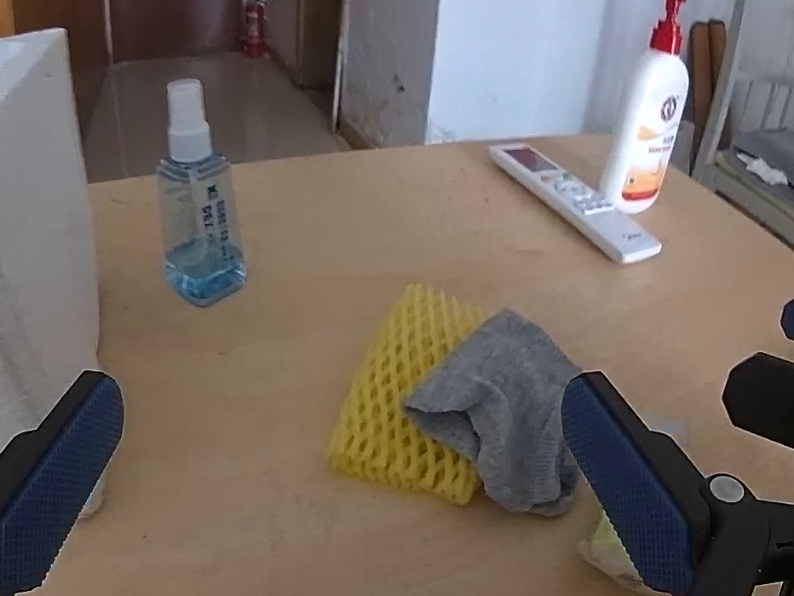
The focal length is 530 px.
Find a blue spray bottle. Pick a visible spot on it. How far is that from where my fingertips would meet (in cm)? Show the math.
Where the fingertips would meet: pixel (339, 359), depth ≈ 13.1 cm
Blue spray bottle: pixel (201, 210), depth ≈ 27.5 cm
Ahead = object depth - fingertip depth = 27.5 - 13.1 = 14.4 cm
Right of the fingertips ≈ -7.4 cm
Down from the fingertips ≈ -4.2 cm
Distance = sqrt(ahead^2 + right^2 + down^2) = sqrt(14.4^2 + (-7.4)^2 + (-4.2)^2) = 16.7 cm
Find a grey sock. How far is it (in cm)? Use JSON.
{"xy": [498, 417], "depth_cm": 19.4}
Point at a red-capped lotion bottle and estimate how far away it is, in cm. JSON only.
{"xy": [648, 124], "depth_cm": 36.9}
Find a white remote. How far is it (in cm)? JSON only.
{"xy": [577, 200], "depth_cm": 39.0}
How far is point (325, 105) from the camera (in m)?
2.839
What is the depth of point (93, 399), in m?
0.092
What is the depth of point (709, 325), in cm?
29.2
